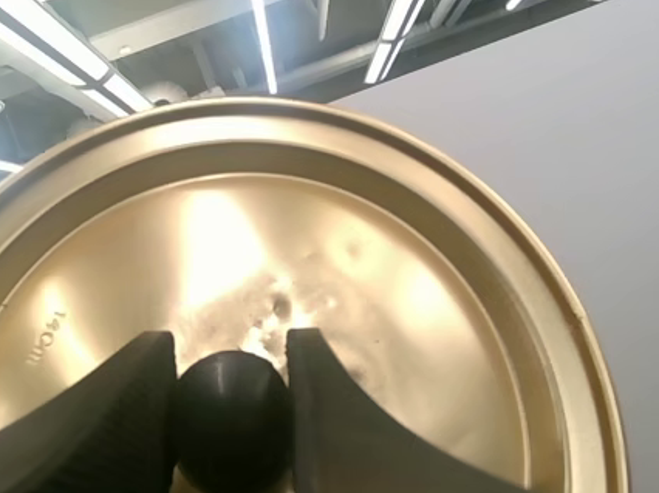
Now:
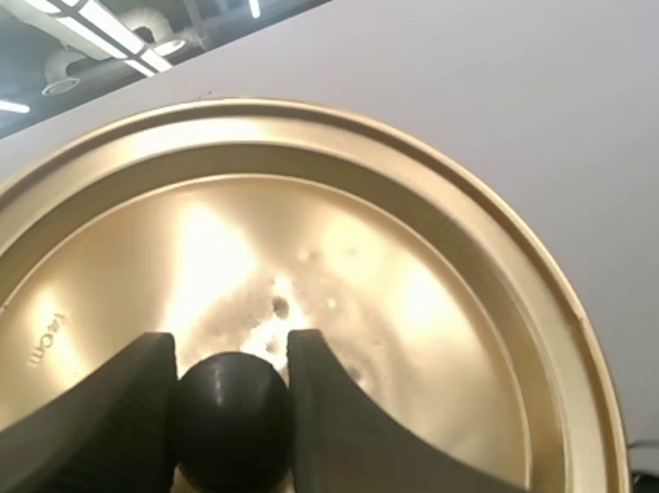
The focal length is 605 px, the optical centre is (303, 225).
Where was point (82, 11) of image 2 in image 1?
[107, 84]
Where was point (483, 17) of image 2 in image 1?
[495, 113]
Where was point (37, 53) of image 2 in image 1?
[60, 123]
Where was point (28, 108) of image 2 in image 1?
hidden
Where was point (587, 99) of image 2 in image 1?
[597, 194]
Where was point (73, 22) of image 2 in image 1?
[97, 94]
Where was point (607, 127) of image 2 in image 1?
[617, 221]
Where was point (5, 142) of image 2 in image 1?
hidden
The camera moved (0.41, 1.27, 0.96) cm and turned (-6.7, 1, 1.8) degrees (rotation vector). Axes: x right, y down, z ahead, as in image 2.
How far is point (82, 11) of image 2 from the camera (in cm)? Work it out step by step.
Match in image 1: (107, 84)
Lens distortion: small
Without the rotation = (107, 84) rotated by (6.7, -1, -1.8) degrees = (83, 13)
Disparity in y = 13 − 11 = 2 px, too small to triangulate
Depth ≈ 326.3 cm
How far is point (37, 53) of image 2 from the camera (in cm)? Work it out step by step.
Match in image 1: (60, 123)
Lens distortion: small
Without the rotation = (60, 123) rotated by (6.7, -1, -1.8) degrees = (37, 56)
Disparity in y = 56 − 53 = 3 px, too small to triangulate
Depth ≈ 404.7 cm
